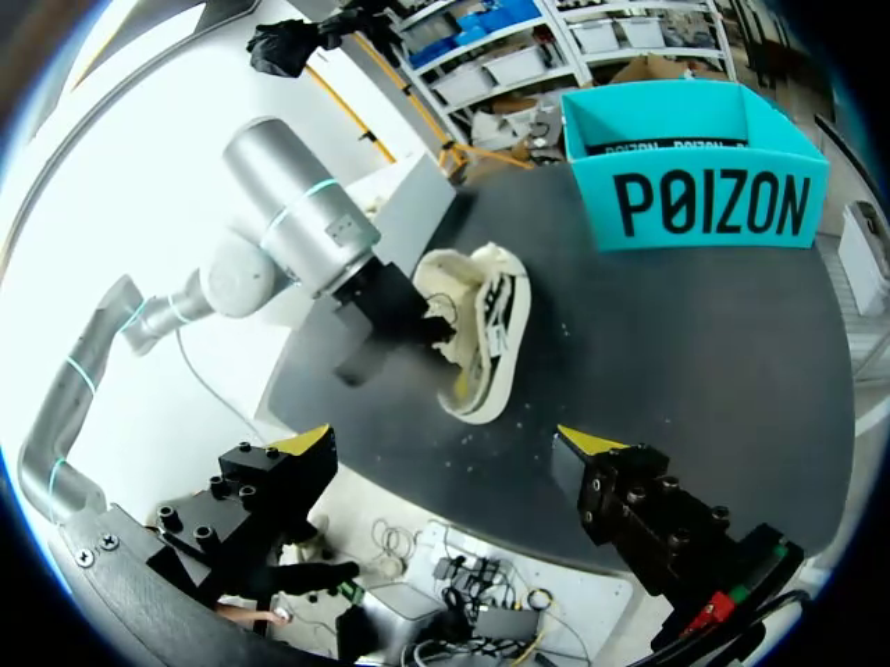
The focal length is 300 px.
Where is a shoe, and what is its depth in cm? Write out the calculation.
Position in the image: (487, 335)
Endpoints: (466, 255), (499, 417)
Span in pixels = sqrt((499 - 466)^2 + (417 - 255)^2) = 165 px
True span ≈ 19.5 cm
Distance = focal length * true span / span in pixels = 300 * 19.5 / 165 = 35.5 cm
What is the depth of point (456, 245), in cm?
56.8
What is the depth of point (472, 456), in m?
0.334
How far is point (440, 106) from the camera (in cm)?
192.6
